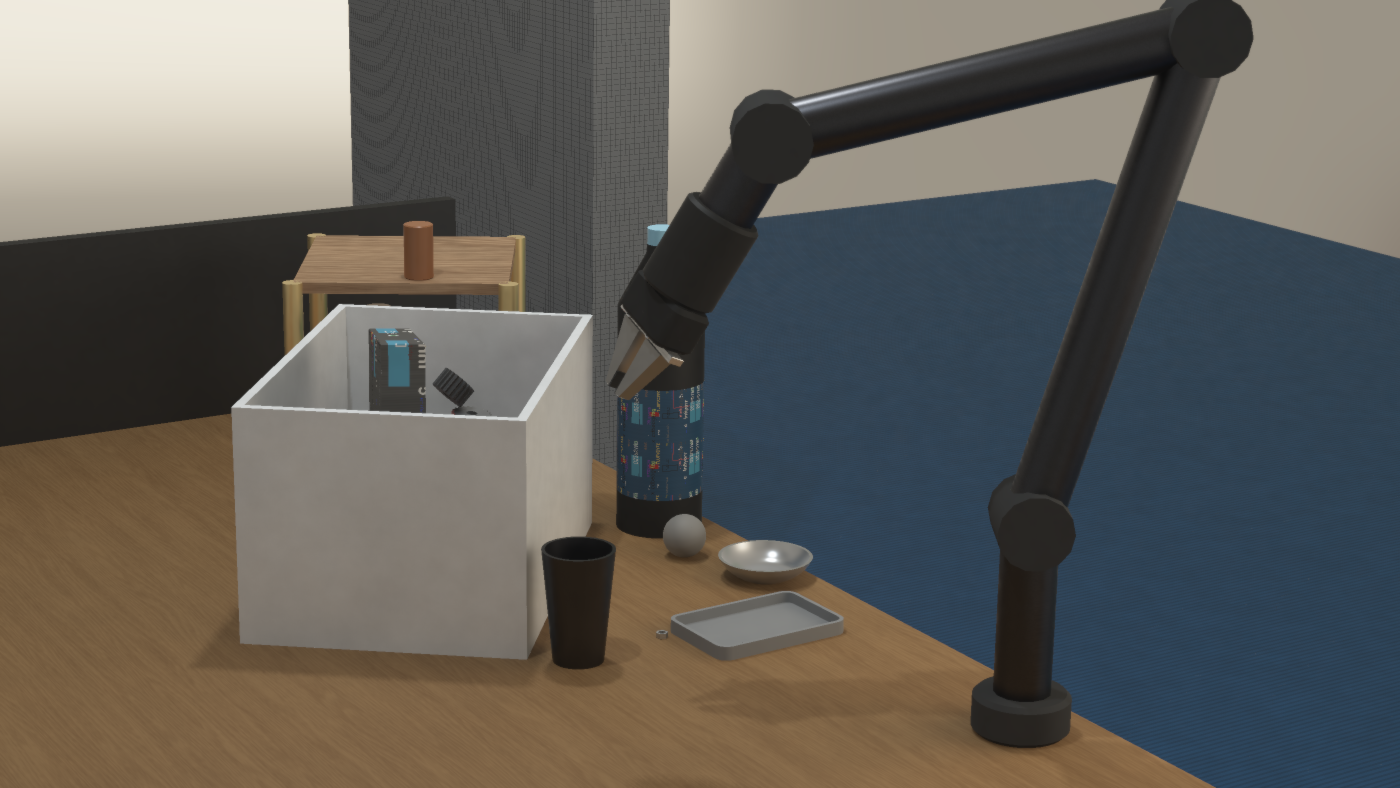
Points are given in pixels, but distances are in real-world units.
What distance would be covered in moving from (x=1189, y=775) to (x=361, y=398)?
3.192ft

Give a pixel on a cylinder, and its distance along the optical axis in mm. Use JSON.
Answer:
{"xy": [418, 250], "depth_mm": 2607}

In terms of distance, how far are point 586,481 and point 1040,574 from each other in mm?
641

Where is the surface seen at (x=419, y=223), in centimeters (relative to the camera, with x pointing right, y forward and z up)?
(-29.0, 261.6, 17.6)

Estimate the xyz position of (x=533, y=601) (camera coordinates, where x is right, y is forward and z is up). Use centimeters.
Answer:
(-14.9, 226.0, -18.5)

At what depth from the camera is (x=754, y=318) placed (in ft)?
22.016

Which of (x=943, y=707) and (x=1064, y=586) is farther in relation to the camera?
(x=1064, y=586)

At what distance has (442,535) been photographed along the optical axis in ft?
7.269

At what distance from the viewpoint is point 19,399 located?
2820 millimetres

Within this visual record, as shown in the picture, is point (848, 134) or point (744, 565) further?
point (744, 565)

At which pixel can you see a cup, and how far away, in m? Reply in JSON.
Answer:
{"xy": [578, 598], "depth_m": 2.193}

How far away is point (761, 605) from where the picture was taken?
7.758 feet

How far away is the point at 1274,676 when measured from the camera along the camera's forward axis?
4350 mm

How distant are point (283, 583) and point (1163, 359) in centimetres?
440.9

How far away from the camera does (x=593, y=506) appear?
2653 mm

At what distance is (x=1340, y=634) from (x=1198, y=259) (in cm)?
306.3

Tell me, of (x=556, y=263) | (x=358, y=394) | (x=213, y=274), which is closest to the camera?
(x=358, y=394)

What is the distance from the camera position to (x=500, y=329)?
254.8 centimetres

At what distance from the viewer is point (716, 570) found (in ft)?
8.101
